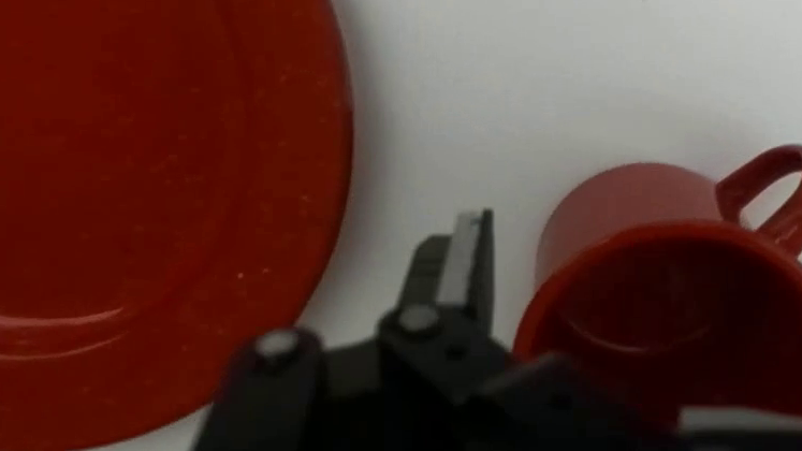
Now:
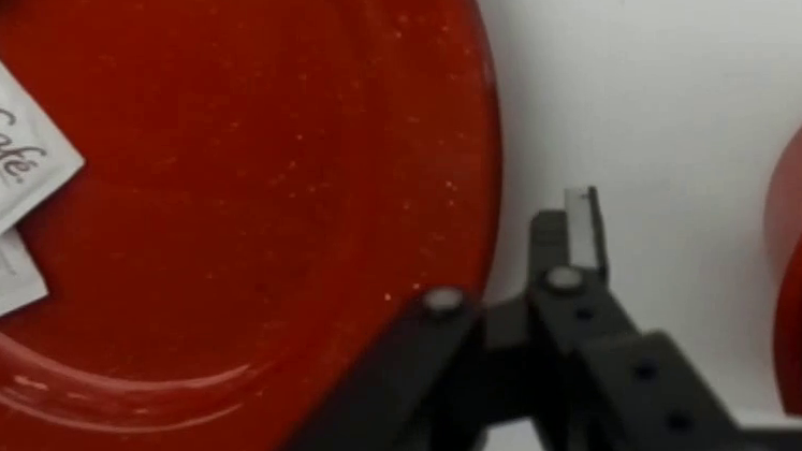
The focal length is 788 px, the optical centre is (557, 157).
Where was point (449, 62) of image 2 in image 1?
[319, 108]
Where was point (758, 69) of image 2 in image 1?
[549, 144]
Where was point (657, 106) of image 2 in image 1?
[473, 158]
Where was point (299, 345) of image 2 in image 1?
[157, 302]
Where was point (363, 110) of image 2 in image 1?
[241, 125]
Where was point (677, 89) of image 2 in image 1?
[489, 149]
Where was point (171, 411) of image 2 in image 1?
[32, 344]
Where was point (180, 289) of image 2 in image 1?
[56, 244]
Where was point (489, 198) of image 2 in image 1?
[335, 213]
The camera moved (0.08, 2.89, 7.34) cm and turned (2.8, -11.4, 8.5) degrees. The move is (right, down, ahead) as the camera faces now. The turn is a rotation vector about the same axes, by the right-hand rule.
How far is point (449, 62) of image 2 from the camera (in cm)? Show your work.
Same point in image 1: (319, 108)
Lens distortion: small
With the camera's turn undone = (319, 108) rotated by (-2.8, 11.4, -8.5) degrees = (480, 171)
Parallax in y = 171 - 62 = 109 px
Pixels from centre = 171 - 157 = 14 px
Depth = (focal length · move down - pixels from centre · move ahead) / parallax = (788 · 2.89 - 14 · 7.34) / 109 = (2277.32 - 102.76) / 109 = 2174.56 / 109 = 20.0 cm
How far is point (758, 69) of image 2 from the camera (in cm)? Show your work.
Same point in image 1: (549, 144)
Lens distortion: small
With the camera's turn undone = (549, 144) rotated by (-2.8, 11.4, -8.5) degrees = (708, 172)
Parallax in y = 172 - 69 = 103 px
Pixels from centre = 172 - 157 = 15 px
Depth = (focal length · move down - pixels from centre · move ahead) / parallax = (788 · 2.89 - 15 · 7.34) / 103 = (2277.32 - 110.1) / 103 = 2167.22 / 103 = 21.0 cm
